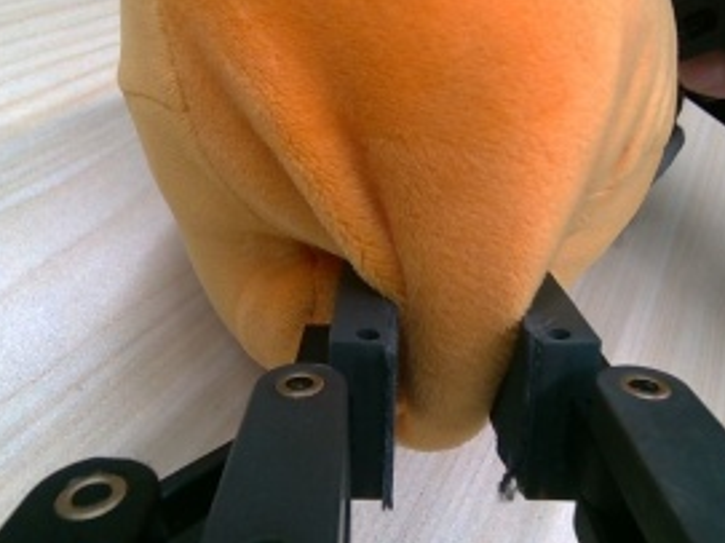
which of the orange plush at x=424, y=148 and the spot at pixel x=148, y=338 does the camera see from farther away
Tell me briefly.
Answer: The spot at pixel x=148, y=338 is further.
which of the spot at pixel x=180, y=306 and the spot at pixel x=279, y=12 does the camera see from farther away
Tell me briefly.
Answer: The spot at pixel x=180, y=306 is further.
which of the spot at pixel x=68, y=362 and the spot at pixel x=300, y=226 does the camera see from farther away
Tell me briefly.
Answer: The spot at pixel x=68, y=362 is further.
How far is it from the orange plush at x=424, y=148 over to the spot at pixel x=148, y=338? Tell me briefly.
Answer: Looks like 87 mm.
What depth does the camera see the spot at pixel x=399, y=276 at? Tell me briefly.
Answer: Looks like 82 mm.
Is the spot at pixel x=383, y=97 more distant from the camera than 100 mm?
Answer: No
